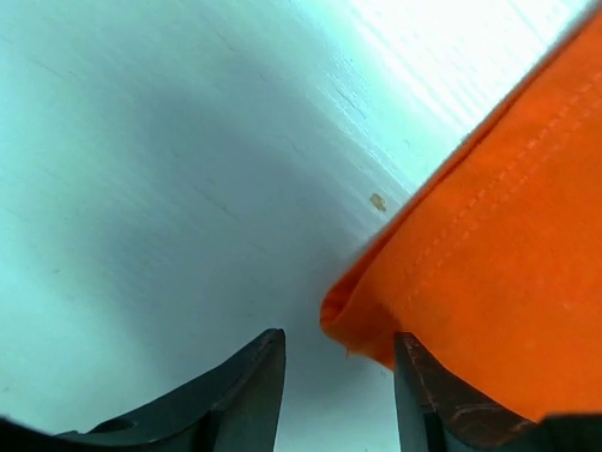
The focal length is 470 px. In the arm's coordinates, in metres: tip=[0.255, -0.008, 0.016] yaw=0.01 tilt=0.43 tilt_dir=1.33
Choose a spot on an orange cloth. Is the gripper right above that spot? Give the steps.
Orange cloth: at (567, 263)
Where the gripper would land: (336, 331)
Offset right in the picture ≈ 0.074 m
Offset up in the picture ≈ 0.022 m
Picture right, in the arm's axes = (cos(yaw), sin(yaw)) = (cos(0.01), sin(0.01)) = (1.000, 0.010)
Picture up, in the arm's axes = (-sin(yaw), cos(yaw)) = (-0.010, 1.000)
Move = offset right * picture right + offset up * picture up = 0.074 * (1.000, 0.010) + 0.022 * (-0.010, 1.000) = (0.074, 0.023) m
Goal = tip + move = (0.255, -0.008) + (0.074, 0.023) = (0.329, 0.015) m
Length of the move = sqrt(0.074^2 + 0.023^2) = 0.077 m
Lined up (within 0.02 m)? 0.077 >= 0.02, so no
